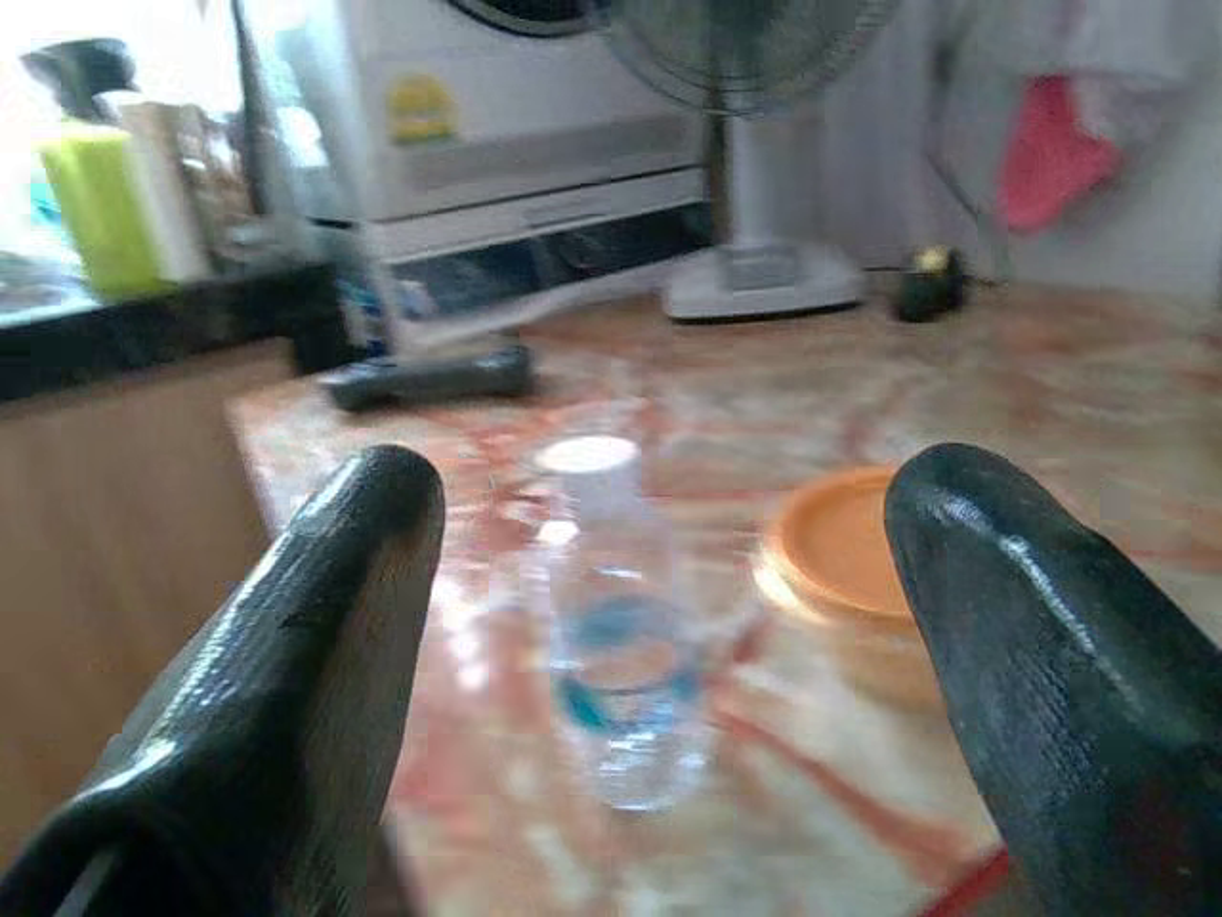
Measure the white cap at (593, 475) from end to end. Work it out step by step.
Actual size ≈ 2.7 cm
Endpoints: (556, 475), (640, 475)
Apparent size = 640 - 556 = 84 px
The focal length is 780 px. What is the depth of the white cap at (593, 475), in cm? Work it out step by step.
Depth = focal length · actual size / apparent size = 780 · 2.7 / 84 = 25.1 cm
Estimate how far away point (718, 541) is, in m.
0.447
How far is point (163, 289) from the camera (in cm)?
103.9
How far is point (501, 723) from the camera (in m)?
0.331
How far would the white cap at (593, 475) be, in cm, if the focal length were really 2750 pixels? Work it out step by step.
Depth = focal length · actual size / apparent size = 2750 · 2.7 / 84 = 88.4 cm
